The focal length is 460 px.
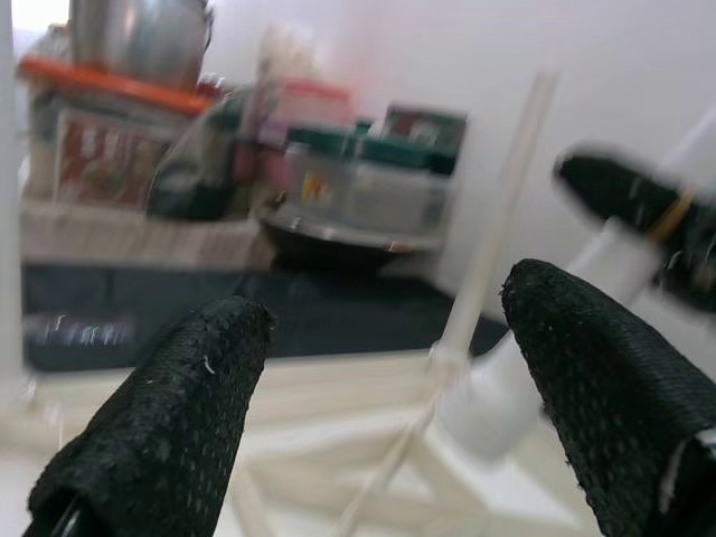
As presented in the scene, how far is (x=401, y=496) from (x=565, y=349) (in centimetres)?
32.6

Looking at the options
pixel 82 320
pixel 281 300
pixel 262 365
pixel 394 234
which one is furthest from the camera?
pixel 394 234

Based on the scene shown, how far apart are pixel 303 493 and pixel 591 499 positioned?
0.33 m

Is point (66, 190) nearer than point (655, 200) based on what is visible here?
No

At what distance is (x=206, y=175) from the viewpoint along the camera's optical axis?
1085 mm

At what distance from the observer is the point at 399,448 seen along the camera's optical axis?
0.42 meters

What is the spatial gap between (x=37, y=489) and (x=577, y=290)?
3.60 inches

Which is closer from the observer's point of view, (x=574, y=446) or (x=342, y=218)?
(x=574, y=446)

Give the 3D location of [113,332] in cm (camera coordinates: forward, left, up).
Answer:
(53.4, 29.6, -7.4)

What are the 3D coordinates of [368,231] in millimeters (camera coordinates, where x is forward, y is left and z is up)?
(906, -9, 77)

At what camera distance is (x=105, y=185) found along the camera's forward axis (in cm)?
98.4

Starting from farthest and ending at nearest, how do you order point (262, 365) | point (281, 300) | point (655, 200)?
1. point (281, 300)
2. point (655, 200)
3. point (262, 365)

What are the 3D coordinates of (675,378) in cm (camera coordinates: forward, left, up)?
(6.2, -4.2, -1.5)

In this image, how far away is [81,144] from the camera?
0.94 m

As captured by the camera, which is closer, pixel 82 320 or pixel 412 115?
pixel 82 320

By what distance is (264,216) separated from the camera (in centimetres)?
93.9

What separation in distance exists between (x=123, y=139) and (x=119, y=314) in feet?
1.83

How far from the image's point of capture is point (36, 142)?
37.17 inches

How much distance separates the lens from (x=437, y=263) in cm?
103.8

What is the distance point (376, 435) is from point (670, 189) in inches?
12.62

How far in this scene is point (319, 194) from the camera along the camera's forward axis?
951 millimetres

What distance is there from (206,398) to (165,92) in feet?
3.57

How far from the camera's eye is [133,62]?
0.97m
